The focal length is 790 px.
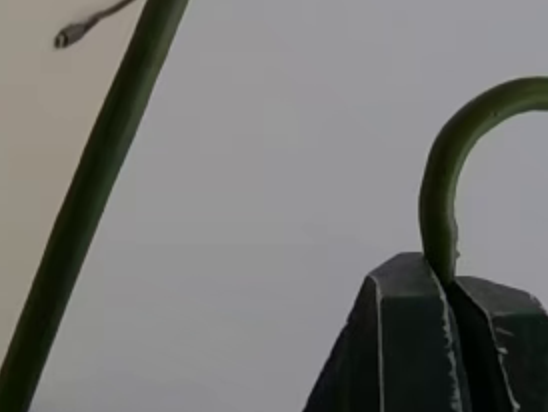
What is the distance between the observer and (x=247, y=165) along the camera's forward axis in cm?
68.1

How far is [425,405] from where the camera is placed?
0.208 feet

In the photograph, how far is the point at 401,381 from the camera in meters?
0.066

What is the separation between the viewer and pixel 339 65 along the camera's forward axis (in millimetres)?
674

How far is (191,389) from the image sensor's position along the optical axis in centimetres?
69.5

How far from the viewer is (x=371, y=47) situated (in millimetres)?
672
